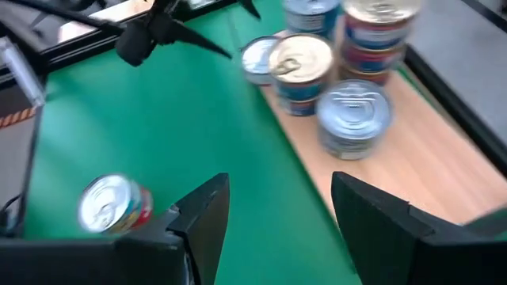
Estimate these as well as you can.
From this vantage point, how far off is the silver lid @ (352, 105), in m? 0.315 meters or so.
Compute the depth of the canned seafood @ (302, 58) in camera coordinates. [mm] About 340 millimeters from the camera.
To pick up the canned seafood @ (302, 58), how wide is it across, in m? Maybe 0.079 meters.
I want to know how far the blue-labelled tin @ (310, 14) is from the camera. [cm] Roughly 35.7 centimeters.
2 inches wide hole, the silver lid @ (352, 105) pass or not No.
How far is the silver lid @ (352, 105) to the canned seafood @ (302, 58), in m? My estimate is 0.090 meters.
